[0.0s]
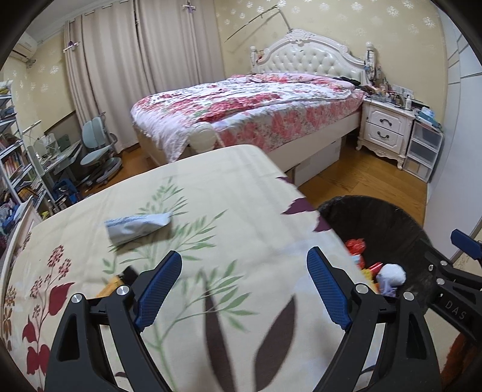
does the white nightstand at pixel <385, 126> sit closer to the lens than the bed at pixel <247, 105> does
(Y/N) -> N
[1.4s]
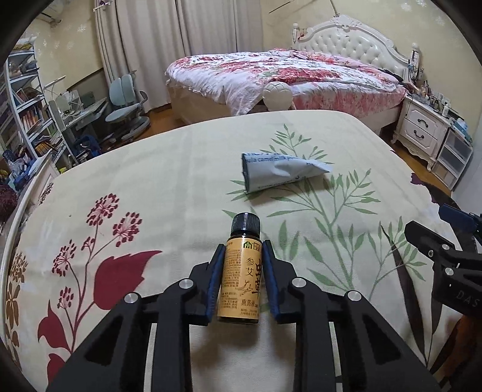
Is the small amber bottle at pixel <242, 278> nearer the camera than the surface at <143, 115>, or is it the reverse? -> The small amber bottle at pixel <242, 278> is nearer.
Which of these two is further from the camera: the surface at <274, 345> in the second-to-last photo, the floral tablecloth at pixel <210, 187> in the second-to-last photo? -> The floral tablecloth at pixel <210, 187> in the second-to-last photo.
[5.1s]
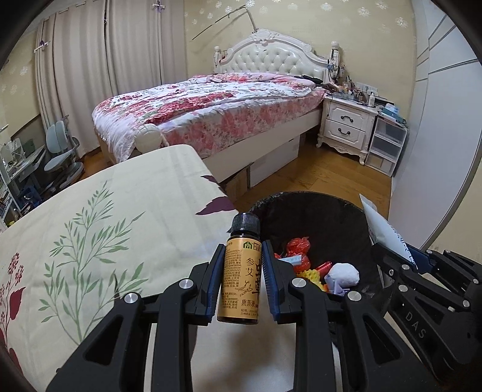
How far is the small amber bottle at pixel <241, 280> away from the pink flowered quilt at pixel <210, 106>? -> That's roughly 0.78 m.
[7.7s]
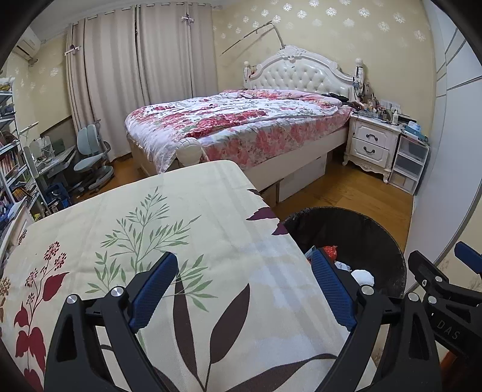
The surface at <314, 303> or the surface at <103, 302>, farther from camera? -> The surface at <314, 303>, I'd say.
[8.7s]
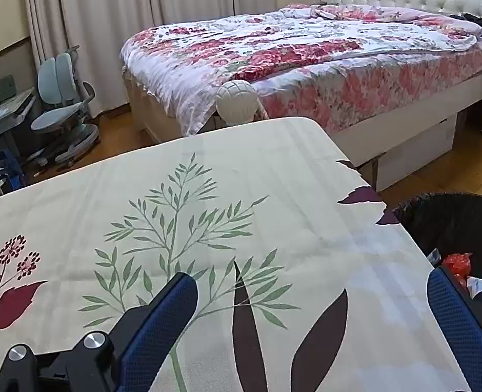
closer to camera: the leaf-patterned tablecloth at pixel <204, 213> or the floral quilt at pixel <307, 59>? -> The leaf-patterned tablecloth, it seems.
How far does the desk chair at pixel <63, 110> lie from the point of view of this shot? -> Somewhere near 2.08 m.
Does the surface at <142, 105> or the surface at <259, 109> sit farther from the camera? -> The farther one is the surface at <142, 105>.
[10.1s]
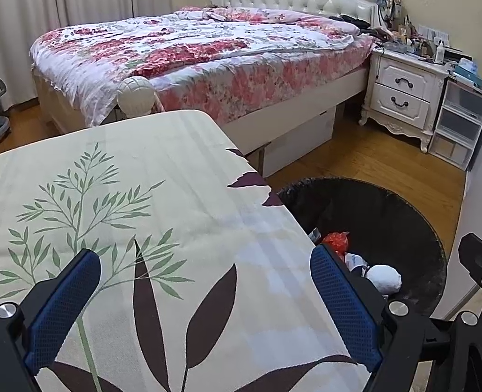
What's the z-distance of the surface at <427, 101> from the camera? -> 1.45 m from the camera.
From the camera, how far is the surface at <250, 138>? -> I'd estimate 1.07 m.
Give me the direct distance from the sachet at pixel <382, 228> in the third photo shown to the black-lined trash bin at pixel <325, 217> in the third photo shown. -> It comes to 0.21 m.
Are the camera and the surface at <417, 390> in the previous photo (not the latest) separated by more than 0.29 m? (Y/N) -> N
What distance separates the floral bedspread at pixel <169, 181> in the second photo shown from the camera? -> It's about 0.20 m away.
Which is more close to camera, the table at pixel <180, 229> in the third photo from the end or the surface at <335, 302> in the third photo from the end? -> The surface at <335, 302> in the third photo from the end is in front.
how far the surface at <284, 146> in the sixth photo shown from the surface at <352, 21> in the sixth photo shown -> Around 1.15 m, point to point.
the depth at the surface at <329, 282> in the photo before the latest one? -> Its depth is about 0.22 m.
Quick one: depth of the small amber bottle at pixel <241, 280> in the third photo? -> Its depth is about 0.09 m.
